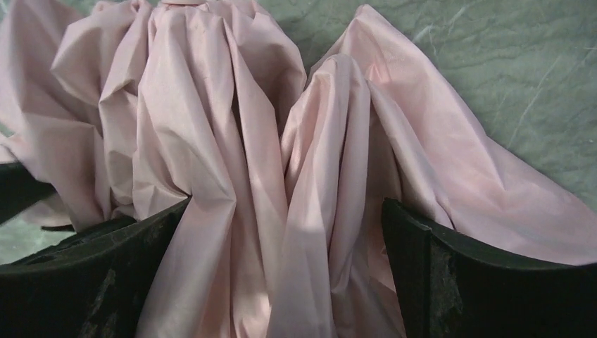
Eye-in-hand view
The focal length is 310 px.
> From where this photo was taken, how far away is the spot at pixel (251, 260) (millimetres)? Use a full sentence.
From the lens, the spot at pixel (251, 260) is about 111mm away.
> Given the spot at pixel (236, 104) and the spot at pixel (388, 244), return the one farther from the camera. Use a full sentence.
Between the spot at pixel (388, 244) and the spot at pixel (236, 104), the one that lies farther from the camera is the spot at pixel (388, 244).
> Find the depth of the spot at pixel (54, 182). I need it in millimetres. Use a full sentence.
The range from the camera to the spot at pixel (54, 182) is 139mm.
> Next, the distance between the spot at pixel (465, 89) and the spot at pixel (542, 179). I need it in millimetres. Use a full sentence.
In the real scene, the spot at pixel (465, 89) and the spot at pixel (542, 179) are separated by 56mm, point to point.
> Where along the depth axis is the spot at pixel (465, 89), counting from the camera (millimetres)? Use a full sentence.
Seen from the camera, the spot at pixel (465, 89) lies at a depth of 146mm.
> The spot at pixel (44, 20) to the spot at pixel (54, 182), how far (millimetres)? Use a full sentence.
The distance separating the spot at pixel (44, 20) and the spot at pixel (54, 182) is roughly 73mm.
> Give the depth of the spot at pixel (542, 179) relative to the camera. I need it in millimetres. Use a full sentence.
The spot at pixel (542, 179) has a depth from the camera of 143mm.
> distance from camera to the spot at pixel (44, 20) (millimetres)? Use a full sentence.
Along the camera's viewing axis, the spot at pixel (44, 20) is 137mm out.
